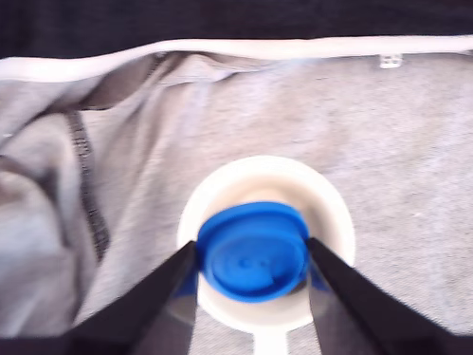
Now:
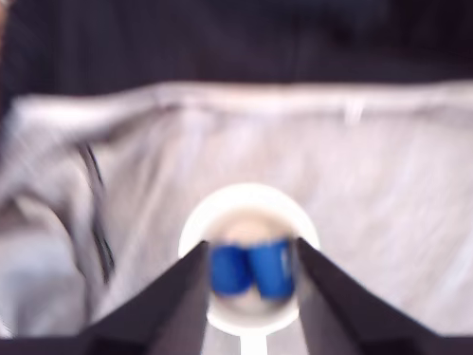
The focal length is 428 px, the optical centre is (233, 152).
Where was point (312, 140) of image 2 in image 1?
[340, 93]
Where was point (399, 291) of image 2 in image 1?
[444, 269]
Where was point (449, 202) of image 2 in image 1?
out of view
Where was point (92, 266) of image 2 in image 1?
[83, 240]
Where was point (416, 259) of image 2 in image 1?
[465, 231]
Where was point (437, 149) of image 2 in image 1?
out of view
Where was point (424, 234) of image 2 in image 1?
out of view
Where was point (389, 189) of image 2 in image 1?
[432, 149]
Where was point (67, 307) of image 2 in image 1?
[56, 291]
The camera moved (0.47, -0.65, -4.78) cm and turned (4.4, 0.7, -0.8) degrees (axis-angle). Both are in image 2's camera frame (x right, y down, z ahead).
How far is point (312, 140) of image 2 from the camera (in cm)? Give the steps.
In image 1: (340, 93)
Lens distortion: small
With the camera's turn undone = (340, 93) rotated by (-4.4, -0.7, 0.8) degrees = (334, 128)
Shift in x = 334 − 312 = 22 px
Pixels from centre = 334 − 233 = 101 px
Depth = (focal length × move right − pixels from centre × move ahead) / shift = (428 × 0.47 − 101 × (-4.78)) / 22 = (201.16 − (-482.78)) / 22 = 683.94 / 22 = 31.1 cm
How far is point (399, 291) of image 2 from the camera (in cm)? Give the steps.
In image 1: (444, 269)
Lens distortion: small
With the camera's turn undone = (444, 269) rotated by (-4.4, -0.7, 0.8) degrees = (441, 307)
Shift in x = 441 − 399 = 42 px
Pixels from centre = 441 − 233 = 208 px
Depth = (focal length × move right − pixels from centre × move ahead) / shift = (428 × 0.47 − 208 × (-4.78)) / 42 = (201.16 − (-994.24)) / 42 = 1195.4 / 42 = 28.5 cm
